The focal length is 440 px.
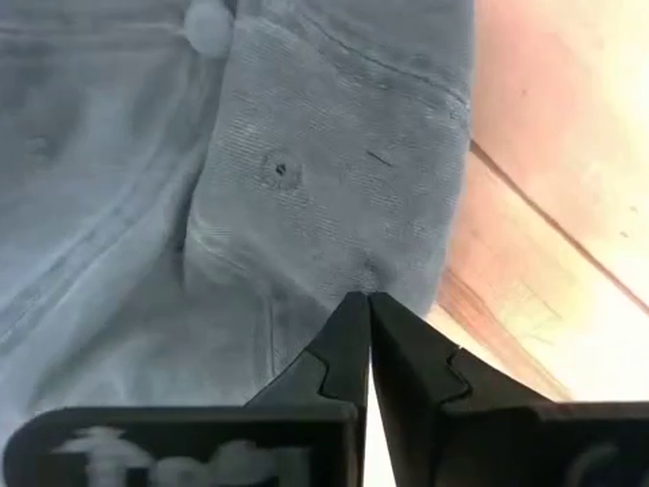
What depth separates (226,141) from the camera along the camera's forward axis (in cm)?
13.4

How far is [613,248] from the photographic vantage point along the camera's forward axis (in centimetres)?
13.7

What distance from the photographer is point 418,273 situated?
13.2cm

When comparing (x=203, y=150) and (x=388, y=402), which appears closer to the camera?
(x=388, y=402)

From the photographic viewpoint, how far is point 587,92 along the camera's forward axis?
131mm

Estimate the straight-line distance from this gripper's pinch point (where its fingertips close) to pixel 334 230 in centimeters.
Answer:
3.4

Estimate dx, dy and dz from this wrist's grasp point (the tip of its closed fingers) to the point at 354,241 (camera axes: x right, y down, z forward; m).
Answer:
(-0.004, -0.018, 0.024)

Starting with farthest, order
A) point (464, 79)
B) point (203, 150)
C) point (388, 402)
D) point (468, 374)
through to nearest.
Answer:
point (203, 150)
point (464, 79)
point (388, 402)
point (468, 374)

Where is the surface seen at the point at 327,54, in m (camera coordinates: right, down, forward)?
(0.001, -0.055, 0.126)

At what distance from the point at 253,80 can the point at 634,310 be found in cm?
13.9

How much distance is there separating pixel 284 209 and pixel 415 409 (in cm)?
8.1

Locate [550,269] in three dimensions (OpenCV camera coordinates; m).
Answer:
(0.075, 0.009, 0.143)

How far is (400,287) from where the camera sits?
132 millimetres

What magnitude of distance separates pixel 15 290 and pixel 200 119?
3.42 inches

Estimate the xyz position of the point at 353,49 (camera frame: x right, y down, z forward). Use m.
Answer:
(0.008, -0.055, 0.124)

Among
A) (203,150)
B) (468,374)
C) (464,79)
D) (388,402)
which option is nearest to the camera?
(468,374)

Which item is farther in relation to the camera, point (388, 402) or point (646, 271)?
point (646, 271)

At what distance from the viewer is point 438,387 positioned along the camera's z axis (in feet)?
0.203

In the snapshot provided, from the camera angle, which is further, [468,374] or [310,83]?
[310,83]

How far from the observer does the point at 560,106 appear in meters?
0.134

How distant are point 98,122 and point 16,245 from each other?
0.051 m

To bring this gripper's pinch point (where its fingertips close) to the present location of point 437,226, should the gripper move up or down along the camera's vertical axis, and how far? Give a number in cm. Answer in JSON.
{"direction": "up", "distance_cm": 2.2}

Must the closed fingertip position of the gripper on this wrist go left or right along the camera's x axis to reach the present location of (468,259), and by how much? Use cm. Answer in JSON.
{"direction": "right", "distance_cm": 3.5}

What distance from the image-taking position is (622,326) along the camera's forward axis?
0.138 m

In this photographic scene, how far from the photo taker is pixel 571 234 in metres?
0.140

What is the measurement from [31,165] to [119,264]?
0.044 meters

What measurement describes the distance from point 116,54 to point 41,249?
70mm
